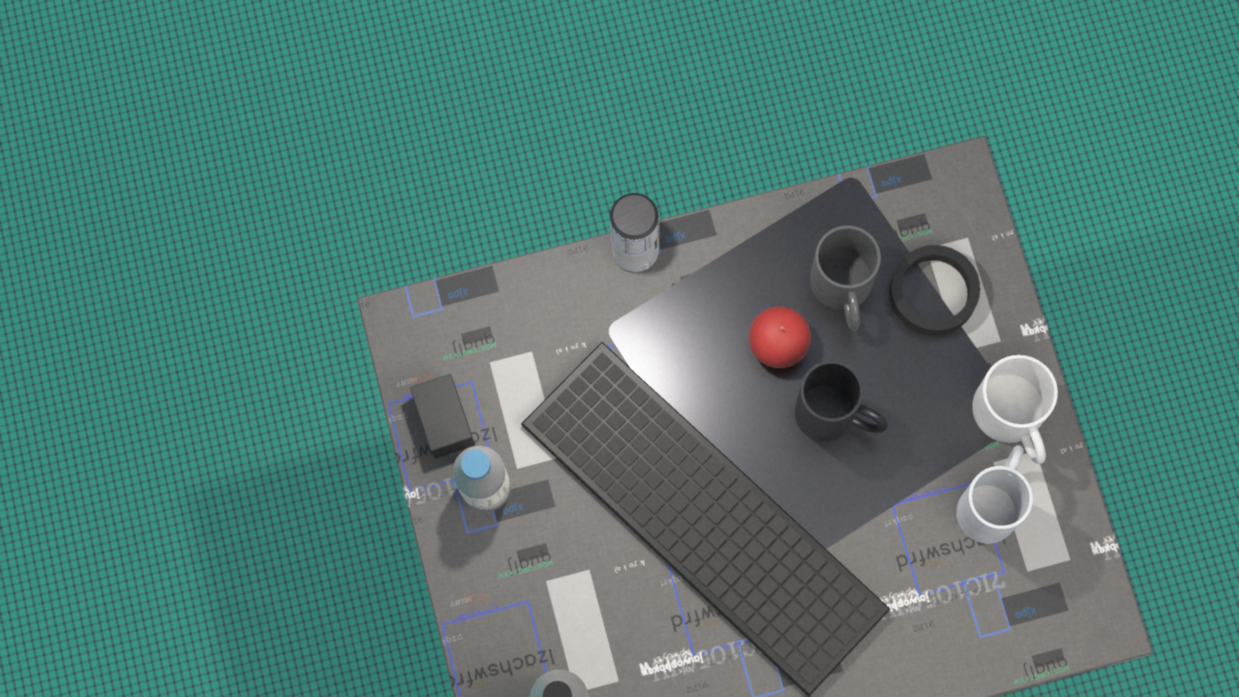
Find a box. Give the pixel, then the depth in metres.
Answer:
[442,416], 2.392 metres

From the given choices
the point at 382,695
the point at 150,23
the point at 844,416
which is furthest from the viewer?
the point at 150,23

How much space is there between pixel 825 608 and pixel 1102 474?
111.1 centimetres

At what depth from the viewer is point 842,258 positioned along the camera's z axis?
2.469 m

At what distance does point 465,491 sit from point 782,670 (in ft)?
1.285

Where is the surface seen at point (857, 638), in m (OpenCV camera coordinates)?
(0.256, 0.312, 2.356)

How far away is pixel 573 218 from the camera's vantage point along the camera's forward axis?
3456mm

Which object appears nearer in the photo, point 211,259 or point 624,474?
point 624,474

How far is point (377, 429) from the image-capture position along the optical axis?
3.379m

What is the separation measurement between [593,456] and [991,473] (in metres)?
0.433

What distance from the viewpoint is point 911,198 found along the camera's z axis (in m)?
2.490

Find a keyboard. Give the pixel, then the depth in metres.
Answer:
(706, 518), 2.390 metres

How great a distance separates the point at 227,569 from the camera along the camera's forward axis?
10.927ft

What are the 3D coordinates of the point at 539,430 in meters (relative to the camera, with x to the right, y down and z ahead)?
(-0.089, 0.091, 2.418)

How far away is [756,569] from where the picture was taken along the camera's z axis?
2373 mm

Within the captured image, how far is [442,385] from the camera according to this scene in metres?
2.401

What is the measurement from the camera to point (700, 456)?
94.66 inches

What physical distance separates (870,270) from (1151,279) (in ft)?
3.631

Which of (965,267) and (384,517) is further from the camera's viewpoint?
(384,517)
